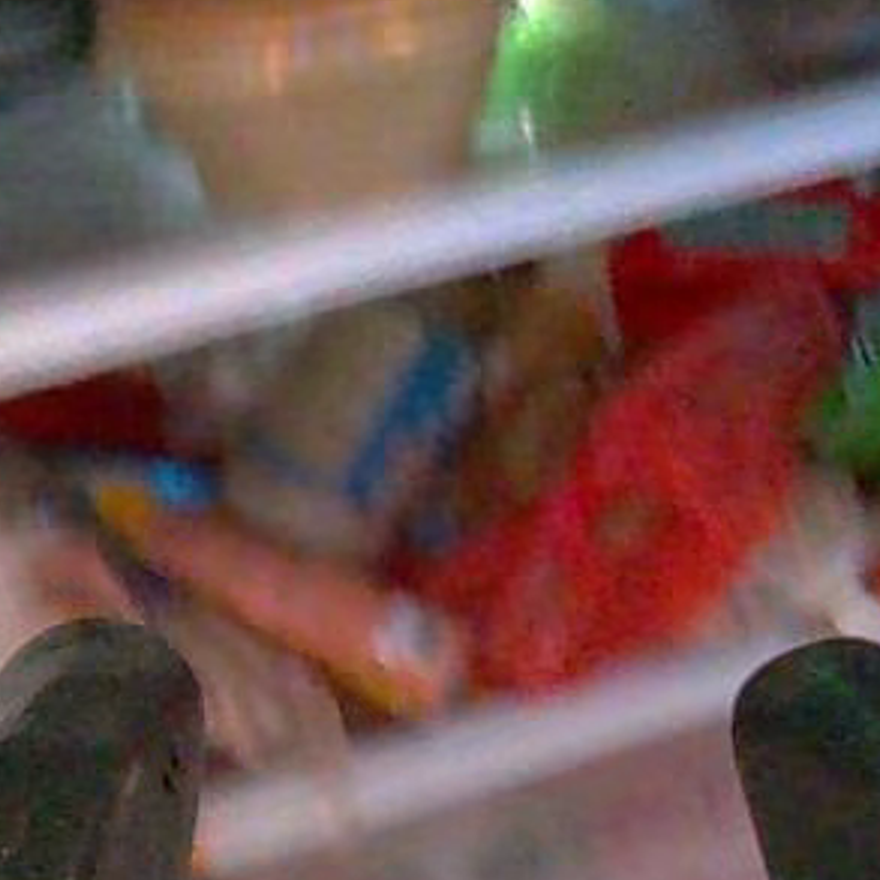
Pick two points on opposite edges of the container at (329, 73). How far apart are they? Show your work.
Physical span ≈ 9.4 cm
Edges: (142, 97), (494, 53)
Apparent span = sqrt((494 - 142)^2 + (97 - 53)^2) = 355 px
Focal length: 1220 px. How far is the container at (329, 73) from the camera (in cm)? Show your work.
Depth = focal length * physical span / apparent span = 1220 * 9.4 / 355 = 32.3 cm
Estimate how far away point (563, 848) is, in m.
0.53
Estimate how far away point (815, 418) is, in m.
0.43
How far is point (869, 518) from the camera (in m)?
0.45
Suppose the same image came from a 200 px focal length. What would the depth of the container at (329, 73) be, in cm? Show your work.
Depth = focal length * physical span / apparent span = 200 * 9.4 / 355 = 5.3 cm
